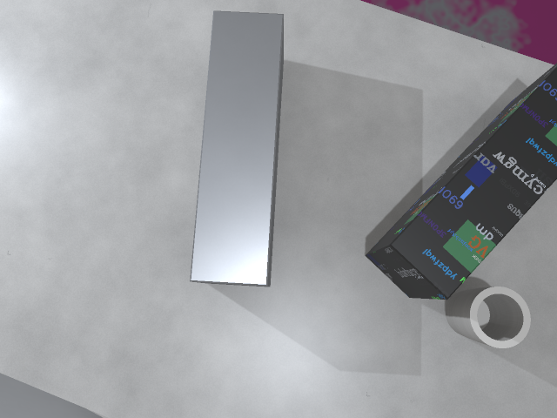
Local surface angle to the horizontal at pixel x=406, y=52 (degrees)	0
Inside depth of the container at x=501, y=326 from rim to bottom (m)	0.041
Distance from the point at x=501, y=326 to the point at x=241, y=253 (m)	0.165
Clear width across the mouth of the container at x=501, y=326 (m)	0.026
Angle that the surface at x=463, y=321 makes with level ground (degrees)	88
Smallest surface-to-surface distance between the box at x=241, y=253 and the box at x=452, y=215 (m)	0.062
